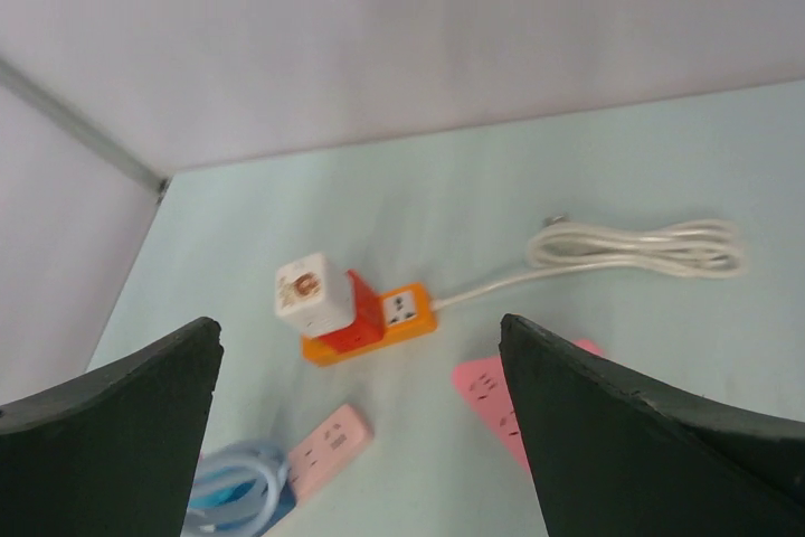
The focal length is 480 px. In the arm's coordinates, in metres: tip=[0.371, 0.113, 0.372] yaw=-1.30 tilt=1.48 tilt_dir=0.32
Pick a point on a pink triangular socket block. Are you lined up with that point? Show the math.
Pink triangular socket block: pixel (480, 385)
Going straight down, the gripper lands at: (552, 492)
Gap right in the image: about -0.041 m
Gap up in the image: about 0.089 m
Image right, in the arm's axes = (cos(yaw), sin(yaw)) = (cos(-1.30), sin(-1.30)) = (0.267, -0.964)
Image up, in the arm's axes = (-sin(yaw), cos(yaw)) = (0.964, 0.267)
Move = gap right * image right + gap up * image up = -0.041 * (0.267, -0.964) + 0.089 * (0.964, 0.267) = (0.075, 0.063) m
Goal = tip + move = (0.371, 0.113) + (0.075, 0.063) = (0.446, 0.176) m
Length of the move = sqrt(0.075^2 + 0.063^2) = 0.098 m
Lined up (within 0.02 m)? 0.098 >= 0.02, so no
